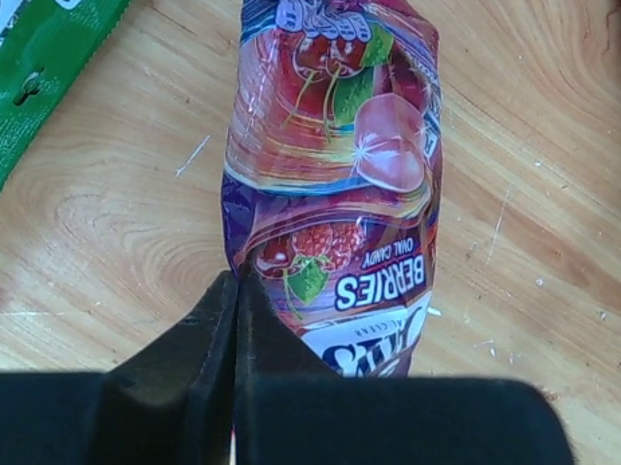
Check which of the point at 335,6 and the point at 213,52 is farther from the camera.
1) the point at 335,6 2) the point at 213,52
2
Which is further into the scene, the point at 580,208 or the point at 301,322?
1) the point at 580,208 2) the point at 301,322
1
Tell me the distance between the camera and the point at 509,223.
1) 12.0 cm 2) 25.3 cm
2
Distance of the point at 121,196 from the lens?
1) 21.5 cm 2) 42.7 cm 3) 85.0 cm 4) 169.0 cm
1
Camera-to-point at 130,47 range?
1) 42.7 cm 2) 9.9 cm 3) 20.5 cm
3
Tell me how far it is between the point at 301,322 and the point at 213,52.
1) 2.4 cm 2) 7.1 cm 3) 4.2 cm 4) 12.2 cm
4
